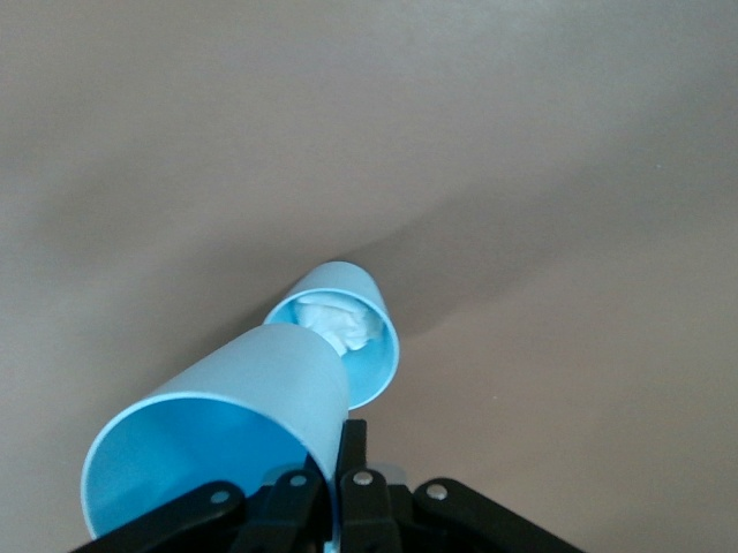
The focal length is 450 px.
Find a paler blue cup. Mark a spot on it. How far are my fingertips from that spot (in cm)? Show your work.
Where the fingertips would meet: pixel (342, 440), depth: about 16.4 cm
Paler blue cup: pixel (262, 403), depth: about 12.1 cm
Forward = object depth - fingertip depth = 12.1 - 16.4 = -4.3 cm
Right of the fingertips: about -1.9 cm
Down from the fingertips: about -2.6 cm
Straight-line distance = sqrt(forward^2 + right^2 + down^2) = sqrt((-4.3)^2 + (-1.9)^2 + (-2.6)^2) = 5.4 cm
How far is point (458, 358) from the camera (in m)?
0.333
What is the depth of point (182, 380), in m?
0.130
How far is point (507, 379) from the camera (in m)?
0.338
